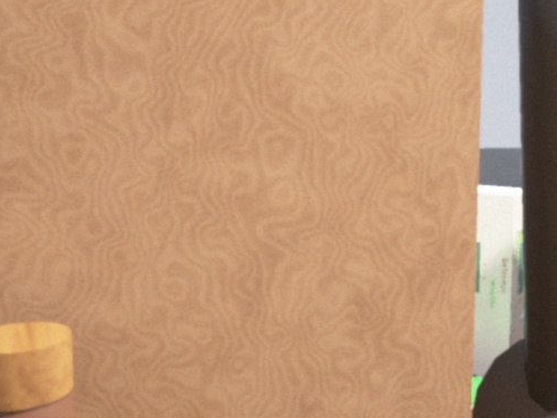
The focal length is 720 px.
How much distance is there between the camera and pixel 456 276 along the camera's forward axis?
27.3 cm

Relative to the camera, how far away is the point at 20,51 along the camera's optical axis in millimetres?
244

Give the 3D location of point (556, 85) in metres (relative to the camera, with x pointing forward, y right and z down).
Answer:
(0.371, 0.148, -0.066)

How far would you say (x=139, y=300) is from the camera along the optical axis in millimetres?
260

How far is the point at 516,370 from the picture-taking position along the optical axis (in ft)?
1.456

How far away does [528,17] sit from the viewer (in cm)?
38.2

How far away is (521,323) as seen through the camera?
2.578 ft

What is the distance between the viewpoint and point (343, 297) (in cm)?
26.9

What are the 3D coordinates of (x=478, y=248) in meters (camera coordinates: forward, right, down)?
(0.774, 0.219, 0.043)

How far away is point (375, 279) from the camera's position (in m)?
0.269

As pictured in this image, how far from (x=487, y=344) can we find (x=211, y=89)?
61.5 centimetres

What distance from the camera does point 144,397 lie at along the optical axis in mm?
265

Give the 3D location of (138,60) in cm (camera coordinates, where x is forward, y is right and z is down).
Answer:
(24.9, -4.8, -5.1)
